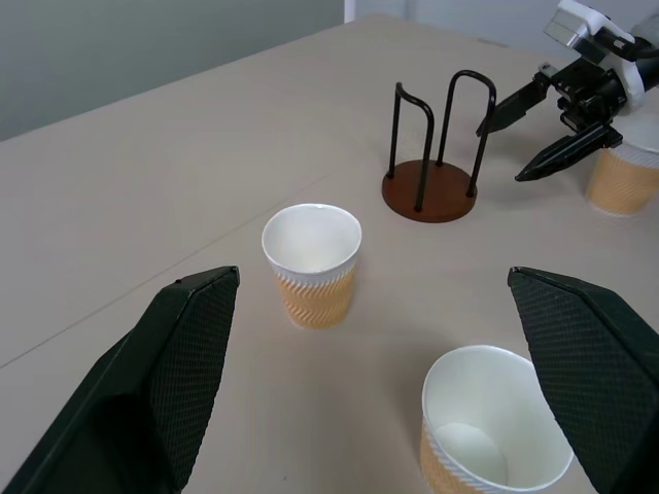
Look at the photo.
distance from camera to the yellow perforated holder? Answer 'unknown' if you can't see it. unknown
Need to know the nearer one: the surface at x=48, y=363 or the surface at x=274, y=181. The surface at x=48, y=363.
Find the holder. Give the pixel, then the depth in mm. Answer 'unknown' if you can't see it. x=445, y=193, 437 mm
